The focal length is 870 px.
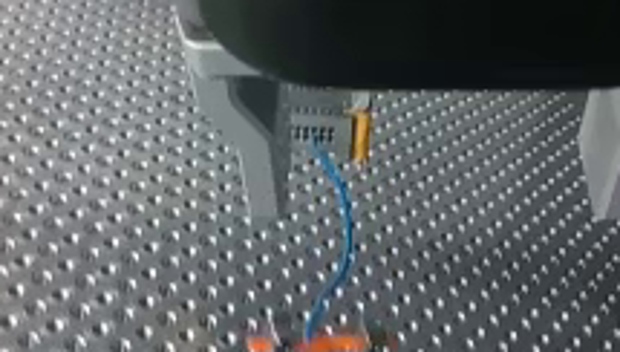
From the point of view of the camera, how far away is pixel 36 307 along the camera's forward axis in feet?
1.40

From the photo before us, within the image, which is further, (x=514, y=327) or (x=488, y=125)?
(x=488, y=125)

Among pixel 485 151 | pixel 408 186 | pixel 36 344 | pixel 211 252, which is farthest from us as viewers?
pixel 485 151

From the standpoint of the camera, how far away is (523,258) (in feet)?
1.80

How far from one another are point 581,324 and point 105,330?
26.9 cm

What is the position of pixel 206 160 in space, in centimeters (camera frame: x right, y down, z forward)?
(-6.4, -1.0, 54.8)

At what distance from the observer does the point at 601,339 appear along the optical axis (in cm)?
50.1

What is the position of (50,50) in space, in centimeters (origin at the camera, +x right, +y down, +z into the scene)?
(-17.5, -8.5, 60.6)

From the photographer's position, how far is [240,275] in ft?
1.55

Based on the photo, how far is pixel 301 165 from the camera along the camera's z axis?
0.57 meters

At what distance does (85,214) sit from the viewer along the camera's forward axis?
1.580ft

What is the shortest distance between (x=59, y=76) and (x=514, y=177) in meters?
0.32

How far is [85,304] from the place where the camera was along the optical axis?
433mm

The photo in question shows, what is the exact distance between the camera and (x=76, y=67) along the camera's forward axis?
596 mm

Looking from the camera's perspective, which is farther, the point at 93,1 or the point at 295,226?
the point at 93,1

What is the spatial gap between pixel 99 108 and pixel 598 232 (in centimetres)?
34.2

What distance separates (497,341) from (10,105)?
1.054 ft

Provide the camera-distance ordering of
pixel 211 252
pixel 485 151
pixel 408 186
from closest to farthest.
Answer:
pixel 211 252 → pixel 408 186 → pixel 485 151

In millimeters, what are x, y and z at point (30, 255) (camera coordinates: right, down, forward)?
(-139, 39, 449)

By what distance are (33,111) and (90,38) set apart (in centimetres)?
10.4

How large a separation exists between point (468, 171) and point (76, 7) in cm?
31.3

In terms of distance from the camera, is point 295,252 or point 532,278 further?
point 532,278

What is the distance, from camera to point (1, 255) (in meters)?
0.45
